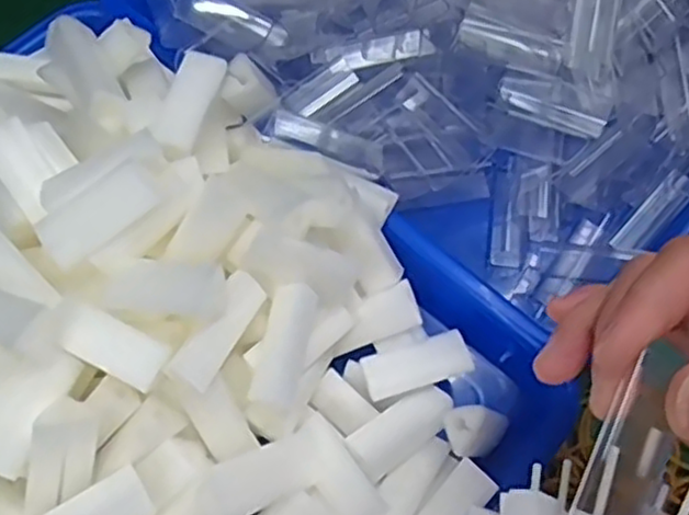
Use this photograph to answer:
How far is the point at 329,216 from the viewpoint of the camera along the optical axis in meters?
0.290

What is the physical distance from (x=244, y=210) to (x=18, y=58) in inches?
6.31

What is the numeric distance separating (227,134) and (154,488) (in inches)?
5.97

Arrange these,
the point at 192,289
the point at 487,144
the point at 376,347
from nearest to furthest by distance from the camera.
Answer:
the point at 192,289, the point at 376,347, the point at 487,144

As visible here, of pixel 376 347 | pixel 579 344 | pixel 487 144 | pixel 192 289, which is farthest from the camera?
pixel 487 144

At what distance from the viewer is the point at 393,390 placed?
1.036 ft

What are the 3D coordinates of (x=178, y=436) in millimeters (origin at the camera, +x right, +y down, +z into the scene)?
(-62, 67, 293)

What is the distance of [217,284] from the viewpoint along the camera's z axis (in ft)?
0.905

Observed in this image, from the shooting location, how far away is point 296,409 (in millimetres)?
317

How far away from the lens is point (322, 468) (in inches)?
11.70

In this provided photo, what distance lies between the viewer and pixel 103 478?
29.0 cm

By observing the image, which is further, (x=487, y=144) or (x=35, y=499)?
(x=487, y=144)

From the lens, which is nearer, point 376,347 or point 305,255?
point 305,255

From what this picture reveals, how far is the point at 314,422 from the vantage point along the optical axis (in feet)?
0.997

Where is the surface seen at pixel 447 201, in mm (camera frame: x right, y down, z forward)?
(53, -29, 378)

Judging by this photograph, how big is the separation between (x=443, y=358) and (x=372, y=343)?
0.033 m

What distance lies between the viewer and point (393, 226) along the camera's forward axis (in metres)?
0.343

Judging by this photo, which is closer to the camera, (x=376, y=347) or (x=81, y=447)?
(x=81, y=447)

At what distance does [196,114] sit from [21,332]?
0.106 meters

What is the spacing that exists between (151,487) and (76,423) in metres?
0.038

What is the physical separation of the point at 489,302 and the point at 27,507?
0.651ft

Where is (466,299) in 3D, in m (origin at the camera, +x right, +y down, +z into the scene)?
(0.056, 0.019, 0.340)

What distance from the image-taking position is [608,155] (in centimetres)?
36.0
